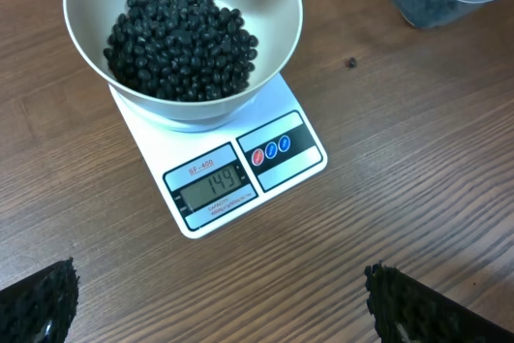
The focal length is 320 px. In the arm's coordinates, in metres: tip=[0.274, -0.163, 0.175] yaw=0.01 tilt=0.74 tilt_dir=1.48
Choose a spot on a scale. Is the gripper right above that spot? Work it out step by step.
Scale: at (227, 160)
Spot straight below the gripper: (209, 267)
Gap right in the image ≈ 0.014 m
Gap up in the image ≈ 0.091 m
Image right, in the arm's axes = (cos(yaw), sin(yaw)) = (cos(0.01), sin(0.01)) = (1.000, 0.010)
Image up, in the arm's axes = (-sin(yaw), cos(yaw)) = (-0.010, 1.000)
Move = gap right * image right + gap up * image up = 0.014 * (1.000, 0.010) + 0.091 * (-0.010, 1.000) = (0.013, 0.091) m
New position = tip + move = (0.274, -0.163) + (0.013, 0.091) = (0.287, -0.072) m
Length of the move = sqrt(0.013^2 + 0.091^2) = 0.092 m
Lined up (within 0.02 m)? 0.092 >= 0.02, so no
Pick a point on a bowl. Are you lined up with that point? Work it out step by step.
Bowl: at (92, 10)
Spot straight below the gripper: (209, 267)
Gap right in the image ≈ -0.096 m
Gap up in the image ≈ 0.188 m
Image right, in the arm's axes = (cos(yaw), sin(yaw)) = (cos(0.01), sin(0.01)) = (1.000, 0.010)
Image up, in the arm's axes = (-sin(yaw), cos(yaw)) = (-0.010, 1.000)
Move = gap right * image right + gap up * image up = -0.096 * (1.000, 0.010) + 0.188 * (-0.010, 1.000) = (-0.098, 0.187) m
New position = tip + move = (0.274, -0.163) + (-0.098, 0.187) = (0.176, 0.024) m
Length of the move = sqrt((-0.098)^2 + 0.187^2) = 0.211 m
Lined up (within 0.02 m)? 0.211 >= 0.02, so no
